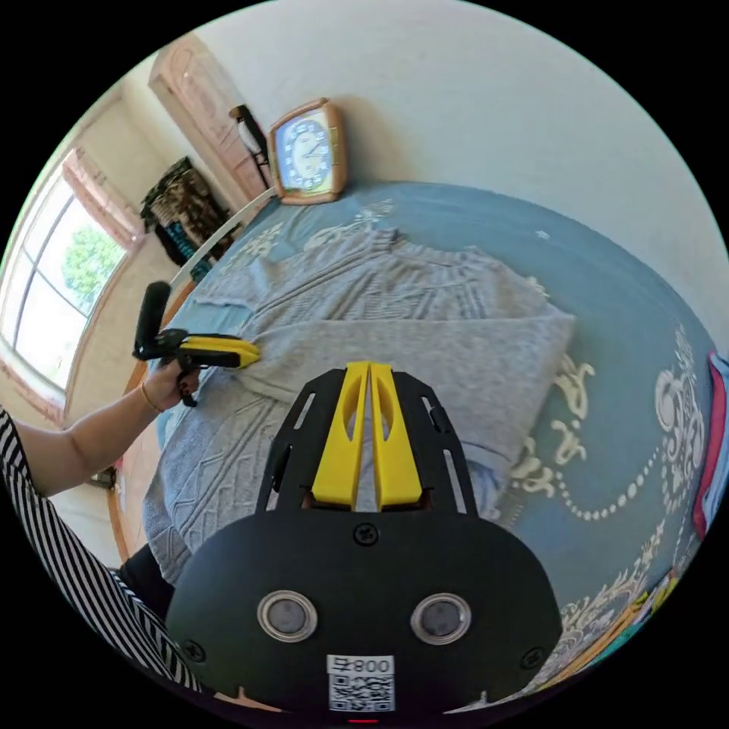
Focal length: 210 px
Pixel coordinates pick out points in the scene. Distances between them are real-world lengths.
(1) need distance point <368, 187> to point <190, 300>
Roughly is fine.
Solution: 28 inches
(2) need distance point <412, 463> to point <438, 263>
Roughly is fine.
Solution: 12 inches
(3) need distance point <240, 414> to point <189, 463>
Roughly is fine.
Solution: 6 inches
